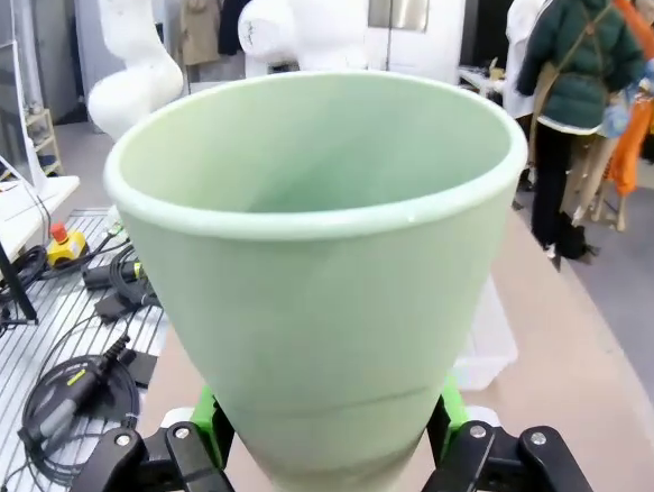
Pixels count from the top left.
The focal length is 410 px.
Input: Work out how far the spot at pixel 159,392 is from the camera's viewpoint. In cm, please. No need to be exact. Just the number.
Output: 41
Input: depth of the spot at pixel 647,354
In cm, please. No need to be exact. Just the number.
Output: 145
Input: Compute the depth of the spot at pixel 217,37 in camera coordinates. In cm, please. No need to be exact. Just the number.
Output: 338
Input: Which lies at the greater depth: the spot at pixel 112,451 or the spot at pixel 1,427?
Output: spot at pixel 1,427
